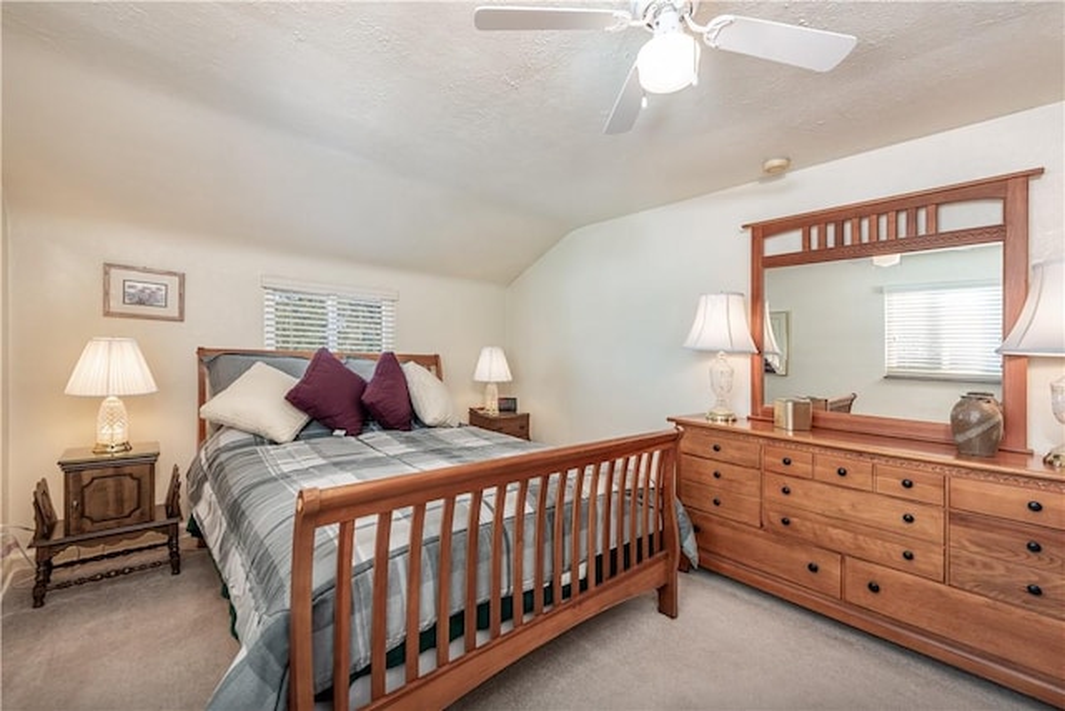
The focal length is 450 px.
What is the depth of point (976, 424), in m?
1.83
